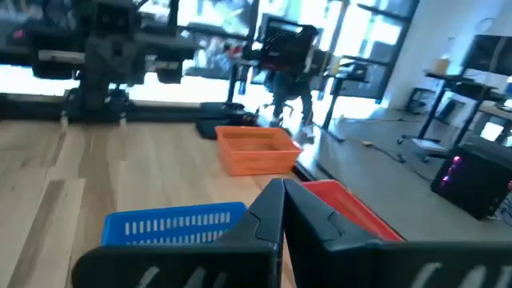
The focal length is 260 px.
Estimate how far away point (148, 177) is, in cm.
42.8
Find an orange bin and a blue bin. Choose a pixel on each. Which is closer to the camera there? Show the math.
Orange bin: pixel (260, 155), depth: about 48.0 cm
Blue bin: pixel (187, 224), depth: about 30.1 cm
Depths: 30.1 < 48.0
Answer: blue bin
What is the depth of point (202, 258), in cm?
3.5
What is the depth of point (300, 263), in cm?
7.8
